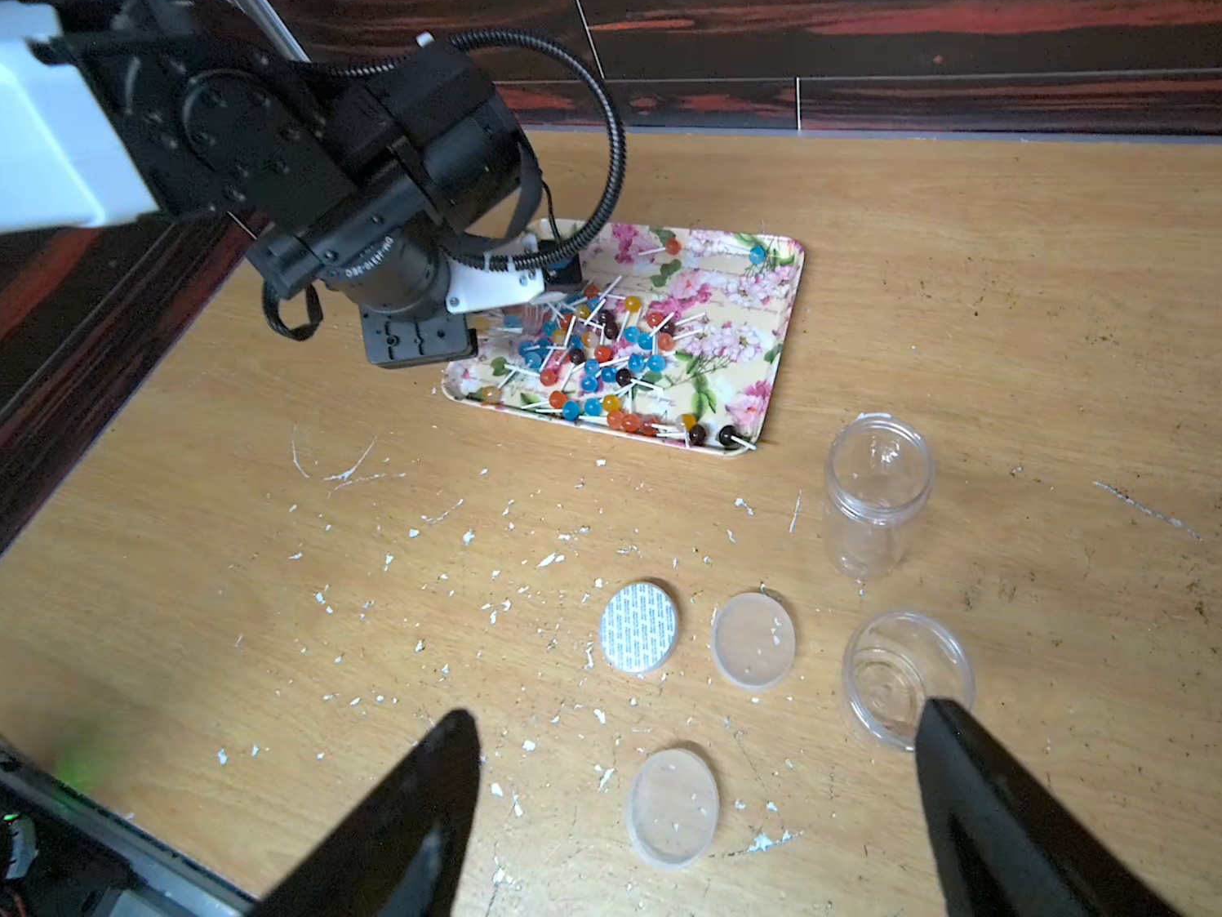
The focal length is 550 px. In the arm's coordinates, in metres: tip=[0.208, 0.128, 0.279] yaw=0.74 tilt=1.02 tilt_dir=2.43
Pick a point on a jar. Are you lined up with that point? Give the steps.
Jar: at (877, 462)
Going straight down, the gripper lands at: (775, 768)
Gap right in the picture ≈ 0.068 m
Gap up in the picture ≈ 0.128 m
Picture right, in the arm's axes = (cos(yaw), sin(yaw)) = (cos(0.74), sin(0.74)) = (0.738, 0.674)
Picture up, in the arm's axes = (-sin(yaw), cos(yaw)) = (-0.674, 0.738)
Move = gap right · picture right + gap up · picture up = 0.068 · (0.738, 0.674) + 0.128 · (-0.674, 0.738) = (-0.036, 0.140) m
Goal = tip + move = (0.208, 0.128) + (-0.036, 0.140) = (0.172, 0.268) m
Length of the move = √((-0.036)² + 0.140²) = 0.145 m
Lined up (within 0.02 m)? 0.145 ≥ 0.02, so no
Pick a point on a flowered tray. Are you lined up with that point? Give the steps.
Flowered tray: at (713, 278)
Going straight down, the gripper lands at: (775, 768)
Gap right in the picture ≈ -0.030 m
Gap up in the picture ≈ 0.362 m
Picture right, in the arm's axes = (cos(yaw), sin(yaw)) = (cos(0.74), sin(0.74)) = (0.738, 0.674)
Picture up, in the arm's axes = (-sin(yaw), cos(yaw)) = (-0.674, 0.738)
Move = gap right · picture right + gap up · picture up = -0.030 · (0.738, 0.674) + 0.362 · (-0.674, 0.738) = (-0.266, 0.247) m
Goal = tip + move = (0.208, 0.128) + (-0.266, 0.247) = (-0.058, 0.375) m
Length of the move = √((-0.266)² + 0.247²) = 0.363 m
Lined up (within 0.02 m)? 0.363 ≥ 0.02, so no
